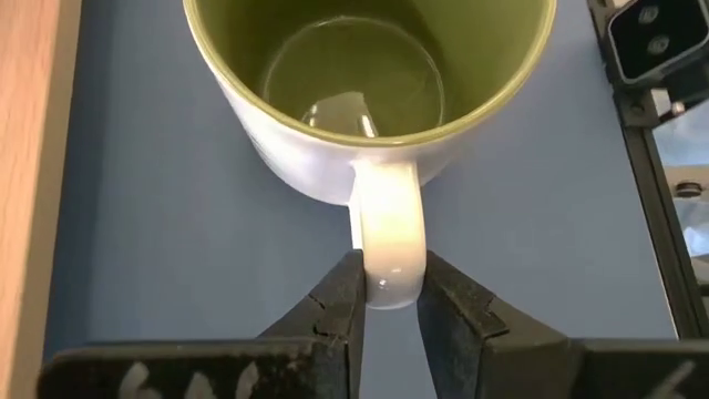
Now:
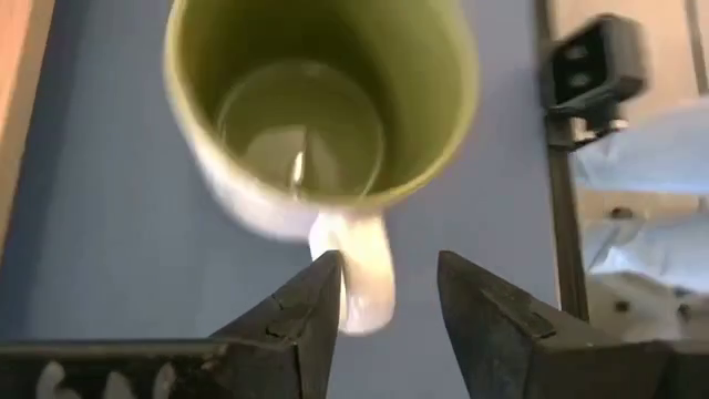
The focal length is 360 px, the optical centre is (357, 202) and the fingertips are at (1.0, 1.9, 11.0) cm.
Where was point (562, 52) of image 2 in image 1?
[634, 14]
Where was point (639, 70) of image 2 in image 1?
out of view
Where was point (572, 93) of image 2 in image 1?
[650, 63]
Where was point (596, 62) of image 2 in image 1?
[675, 22]
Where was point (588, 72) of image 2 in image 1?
[665, 35]
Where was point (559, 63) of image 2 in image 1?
[633, 28]
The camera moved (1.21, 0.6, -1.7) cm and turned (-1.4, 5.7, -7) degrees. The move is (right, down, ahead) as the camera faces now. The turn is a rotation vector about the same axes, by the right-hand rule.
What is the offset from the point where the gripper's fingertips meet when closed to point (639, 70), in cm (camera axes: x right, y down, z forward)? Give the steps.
Same point in image 1: out of view, so can't triangulate
Estimated depth ≈ 20.3 cm
Right of the camera ≈ 16.2 cm
Down from the camera ≈ -7.6 cm
Offset = (right, down, depth) − fingertips = (16.2, -7.6, 20.3) − (1.0, 1.9, 11.0) = (15.2, -9.5, 9.3) cm
Between the fingers? no
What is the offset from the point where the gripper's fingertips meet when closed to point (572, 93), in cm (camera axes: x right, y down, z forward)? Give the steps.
Same point in image 1: (650, 63)
Lens distortion: small
With the camera's turn undone = (650, 63) rotated by (1.4, -5.7, 7) degrees = (611, 96)
Shift in x = 611 − 572 = 39 px
Pixels from centre = 611 − 357 = 254 px
Depth = (focal length × move right − pixels from centre × move ahead) ÷ shift = (360 × 1.21 − 254 × (-1.7)) ÷ 39 = (435.6 − (-431.8)) ÷ 39 = 867.4 ÷ 39 = 22.2 cm
Right of the camera ≈ 13.4 cm
Down from the camera ≈ -6.8 cm
Offset = (right, down, depth) − fingertips = (13.4, -6.8, 22.2) − (1.0, 1.9, 11.0) = (12.4, -8.7, 11.2) cm
Between the fingers? no
